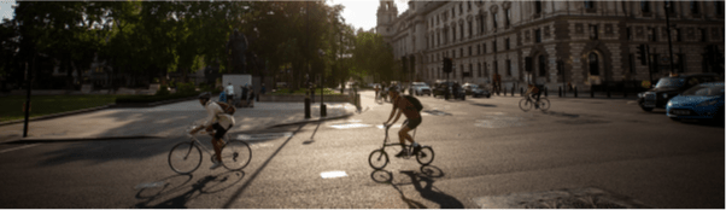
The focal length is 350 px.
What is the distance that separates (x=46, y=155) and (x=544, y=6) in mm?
54224

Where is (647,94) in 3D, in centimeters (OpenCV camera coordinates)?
(1266, -46, 1571)

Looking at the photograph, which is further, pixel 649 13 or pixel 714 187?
pixel 649 13

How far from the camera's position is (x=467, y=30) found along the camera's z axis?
236 ft

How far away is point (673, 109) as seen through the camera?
12047 mm

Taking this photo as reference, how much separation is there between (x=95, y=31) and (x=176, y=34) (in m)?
10.4

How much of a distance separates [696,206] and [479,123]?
9038 mm

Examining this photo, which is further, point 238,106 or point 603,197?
point 238,106

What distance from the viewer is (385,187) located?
17.6ft

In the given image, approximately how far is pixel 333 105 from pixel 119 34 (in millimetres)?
36520

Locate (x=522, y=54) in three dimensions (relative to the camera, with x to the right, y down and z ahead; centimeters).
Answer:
(2430, -761, 5359)

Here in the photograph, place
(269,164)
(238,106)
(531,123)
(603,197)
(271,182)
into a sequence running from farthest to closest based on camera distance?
(238,106) → (531,123) → (269,164) → (271,182) → (603,197)

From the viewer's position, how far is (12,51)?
49188 millimetres

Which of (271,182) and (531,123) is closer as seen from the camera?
(271,182)

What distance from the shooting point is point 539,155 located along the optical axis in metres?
7.46

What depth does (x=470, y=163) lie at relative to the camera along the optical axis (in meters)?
6.78

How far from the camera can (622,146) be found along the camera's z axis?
816 cm

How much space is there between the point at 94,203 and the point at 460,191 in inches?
199

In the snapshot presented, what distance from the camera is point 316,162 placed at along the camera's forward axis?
7102 millimetres

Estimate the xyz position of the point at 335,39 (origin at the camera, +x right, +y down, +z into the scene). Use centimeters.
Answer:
(-336, -814, 4366)

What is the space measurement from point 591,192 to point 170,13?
170 feet

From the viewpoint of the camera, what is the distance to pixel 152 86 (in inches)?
1858

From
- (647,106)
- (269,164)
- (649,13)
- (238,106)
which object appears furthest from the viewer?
(649,13)
